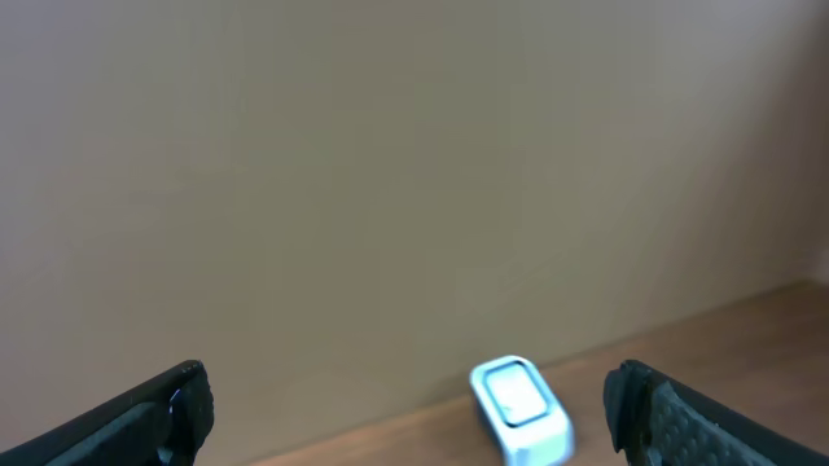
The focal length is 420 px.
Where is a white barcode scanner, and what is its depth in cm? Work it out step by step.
Position in the image: (525, 418)
Edge pixels: (490, 431), (553, 396)
Apparent span = √((553 - 490)² + (431 - 396)²) = 72 px
True span ≈ 9.5 cm
Depth = focal length × true span / apparent span = 420 × 9.5 / 72 = 55.4 cm
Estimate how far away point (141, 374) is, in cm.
46.6
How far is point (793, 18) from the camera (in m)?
0.578
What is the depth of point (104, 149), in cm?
37.8
